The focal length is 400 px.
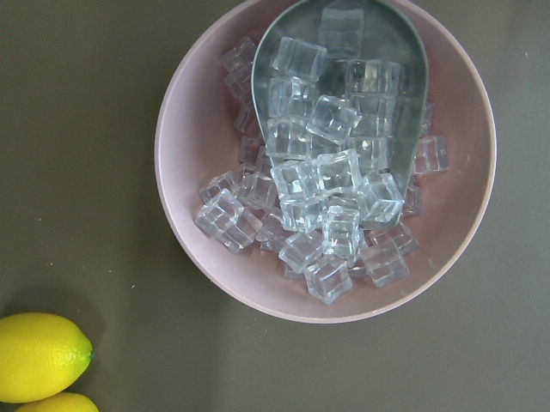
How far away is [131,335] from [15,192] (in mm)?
159

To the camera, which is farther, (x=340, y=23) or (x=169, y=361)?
(x=169, y=361)

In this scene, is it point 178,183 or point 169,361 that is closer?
point 178,183

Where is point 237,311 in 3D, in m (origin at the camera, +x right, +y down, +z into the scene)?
(-0.034, 0.093, 0.347)

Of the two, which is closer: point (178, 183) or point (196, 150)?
point (178, 183)

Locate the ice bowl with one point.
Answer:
(186, 164)

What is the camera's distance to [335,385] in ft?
1.15

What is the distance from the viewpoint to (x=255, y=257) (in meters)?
0.30

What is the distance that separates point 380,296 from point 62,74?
0.30 m

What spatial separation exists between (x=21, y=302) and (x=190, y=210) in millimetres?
204

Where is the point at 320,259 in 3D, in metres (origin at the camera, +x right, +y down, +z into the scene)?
(0.029, 0.036, 0.261)

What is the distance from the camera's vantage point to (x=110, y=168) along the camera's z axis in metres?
0.34

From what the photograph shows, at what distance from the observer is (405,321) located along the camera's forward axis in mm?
344

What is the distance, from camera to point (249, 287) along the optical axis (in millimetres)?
261

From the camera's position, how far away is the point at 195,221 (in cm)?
26.7

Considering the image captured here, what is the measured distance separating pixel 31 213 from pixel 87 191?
2.10 inches

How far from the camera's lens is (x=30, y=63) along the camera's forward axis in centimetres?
32.9

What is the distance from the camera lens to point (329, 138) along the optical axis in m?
0.24
